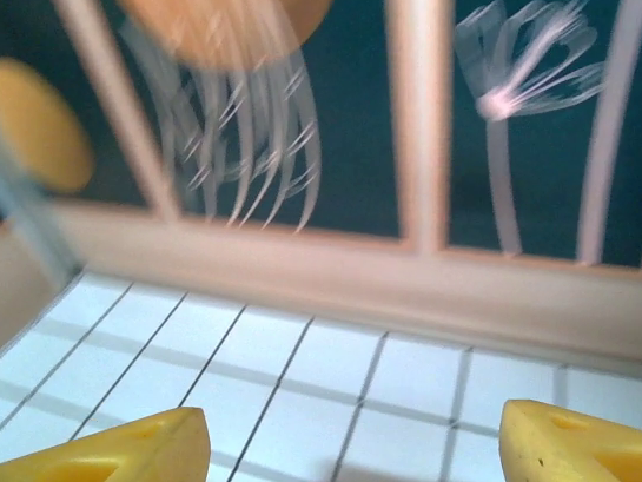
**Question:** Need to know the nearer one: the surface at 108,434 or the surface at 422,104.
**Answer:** The surface at 108,434.

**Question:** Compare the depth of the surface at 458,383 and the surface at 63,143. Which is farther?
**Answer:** The surface at 63,143.

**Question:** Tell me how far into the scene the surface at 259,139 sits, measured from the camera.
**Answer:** 50.6 centimetres.

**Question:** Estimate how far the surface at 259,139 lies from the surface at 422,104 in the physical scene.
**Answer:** 18.1 centimetres.

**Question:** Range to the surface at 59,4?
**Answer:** 49.2 centimetres.

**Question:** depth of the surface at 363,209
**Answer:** 51.2 centimetres.

